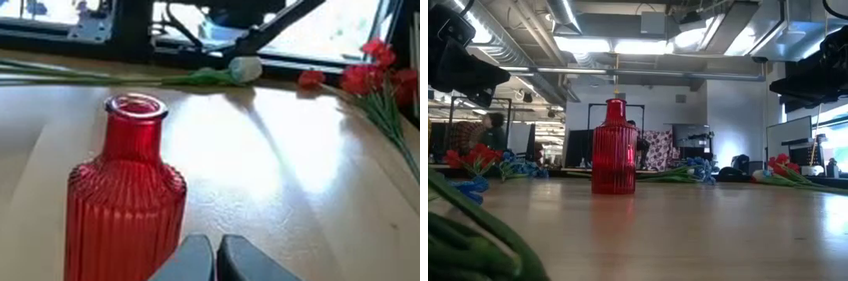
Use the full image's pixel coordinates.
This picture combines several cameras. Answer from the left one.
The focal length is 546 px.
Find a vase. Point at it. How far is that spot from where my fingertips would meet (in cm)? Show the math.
Where the fingertips would meet: pixel (216, 258), depth ≈ 11.0 cm
Vase: pixel (125, 212), depth ≈ 25.4 cm
Forward = object depth - fingertip depth = 25.4 - 11.0 = 14.4 cm
Right of the fingertips ≈ -2.9 cm
Down from the fingertips ≈ 0.4 cm
Total distance = √(forward² + right² + down²) = √(14.4² + (-2.9)² + 0.4²) = 14.7 cm
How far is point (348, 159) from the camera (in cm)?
55.2
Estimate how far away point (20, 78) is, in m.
0.630
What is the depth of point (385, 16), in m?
0.757
